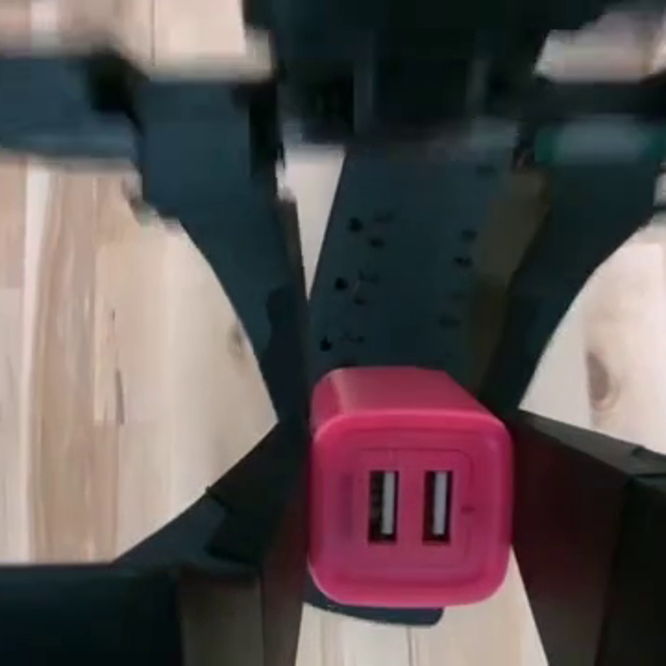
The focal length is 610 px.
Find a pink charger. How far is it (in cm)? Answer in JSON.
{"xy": [409, 485], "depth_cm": 9.2}
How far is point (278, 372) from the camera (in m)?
0.13
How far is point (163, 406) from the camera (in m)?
0.33
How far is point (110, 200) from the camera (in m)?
0.35
